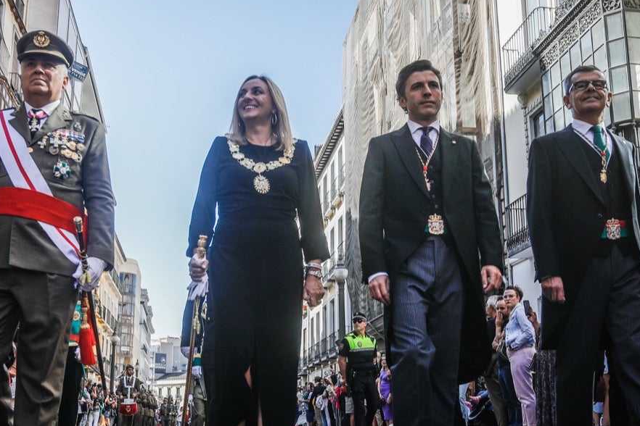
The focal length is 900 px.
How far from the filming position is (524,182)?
22.4 metres

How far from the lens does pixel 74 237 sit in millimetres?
3711

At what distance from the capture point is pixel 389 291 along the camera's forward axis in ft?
13.8

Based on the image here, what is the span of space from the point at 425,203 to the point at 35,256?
183cm

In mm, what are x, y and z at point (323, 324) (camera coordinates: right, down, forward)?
(199, 6429, 51650)

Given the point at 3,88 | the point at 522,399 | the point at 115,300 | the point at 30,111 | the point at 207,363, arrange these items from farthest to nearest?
the point at 115,300, the point at 3,88, the point at 522,399, the point at 207,363, the point at 30,111

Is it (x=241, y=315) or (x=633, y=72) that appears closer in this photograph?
(x=241, y=315)

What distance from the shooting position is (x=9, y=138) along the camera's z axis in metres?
3.74

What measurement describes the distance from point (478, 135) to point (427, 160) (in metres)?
19.8

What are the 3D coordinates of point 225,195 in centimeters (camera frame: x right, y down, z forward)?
(-45, -8, 421)

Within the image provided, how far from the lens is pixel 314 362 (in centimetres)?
5028

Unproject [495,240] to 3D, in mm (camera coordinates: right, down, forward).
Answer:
(840, 132, 4415)

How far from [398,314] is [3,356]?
176 centimetres

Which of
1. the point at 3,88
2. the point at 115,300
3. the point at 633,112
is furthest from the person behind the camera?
the point at 115,300

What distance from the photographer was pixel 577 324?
14.7 feet

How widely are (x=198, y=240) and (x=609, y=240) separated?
2006 millimetres

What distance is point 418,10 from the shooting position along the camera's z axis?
26.8 m

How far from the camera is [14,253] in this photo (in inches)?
138

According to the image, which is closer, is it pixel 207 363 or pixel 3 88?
pixel 207 363

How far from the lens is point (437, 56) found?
25305 millimetres

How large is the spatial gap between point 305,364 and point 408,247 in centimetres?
5116

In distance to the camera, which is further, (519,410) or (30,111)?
(519,410)

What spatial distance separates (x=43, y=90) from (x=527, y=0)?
19.9m
